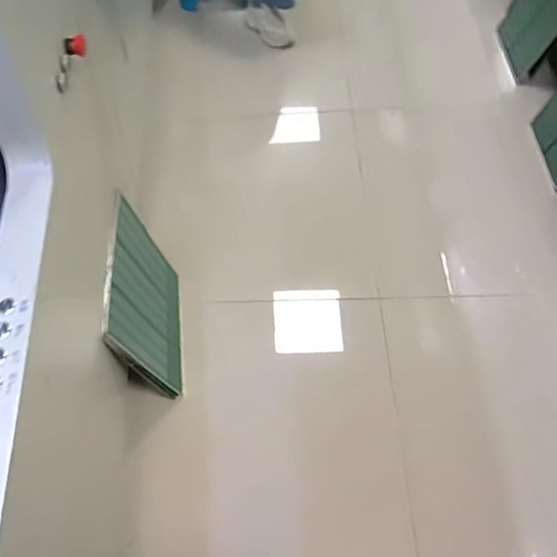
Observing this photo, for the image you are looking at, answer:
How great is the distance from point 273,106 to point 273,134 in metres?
0.113

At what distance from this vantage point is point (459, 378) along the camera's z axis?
1.544m

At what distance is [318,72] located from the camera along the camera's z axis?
226.9cm

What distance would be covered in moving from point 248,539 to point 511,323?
929mm

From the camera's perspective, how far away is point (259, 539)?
4.611 feet

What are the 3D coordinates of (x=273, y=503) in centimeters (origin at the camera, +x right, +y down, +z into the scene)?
(-1.6, 64.8, 144.6)

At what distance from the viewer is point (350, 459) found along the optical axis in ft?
4.925

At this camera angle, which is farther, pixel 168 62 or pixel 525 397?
pixel 168 62

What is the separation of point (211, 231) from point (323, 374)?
2.371 ft

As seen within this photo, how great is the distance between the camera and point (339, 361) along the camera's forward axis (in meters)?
1.573

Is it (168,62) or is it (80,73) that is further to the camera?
(168,62)

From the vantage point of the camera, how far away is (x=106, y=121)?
1.312m

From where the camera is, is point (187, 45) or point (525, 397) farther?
point (187, 45)

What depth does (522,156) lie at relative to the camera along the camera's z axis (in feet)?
6.188

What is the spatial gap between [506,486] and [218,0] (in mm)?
2032

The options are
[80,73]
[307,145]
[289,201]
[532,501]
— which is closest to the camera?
[80,73]

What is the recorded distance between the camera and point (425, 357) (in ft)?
5.109

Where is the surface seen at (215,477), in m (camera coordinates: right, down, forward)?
(-0.178, 0.568, 1.420)

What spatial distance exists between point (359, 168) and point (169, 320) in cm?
85.1

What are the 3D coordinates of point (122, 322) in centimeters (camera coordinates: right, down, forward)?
(-36.9, 10.9, 119.9)

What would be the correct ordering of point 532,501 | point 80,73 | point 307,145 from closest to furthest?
point 80,73, point 532,501, point 307,145

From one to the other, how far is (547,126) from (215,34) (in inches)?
51.46

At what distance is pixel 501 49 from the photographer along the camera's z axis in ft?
7.248
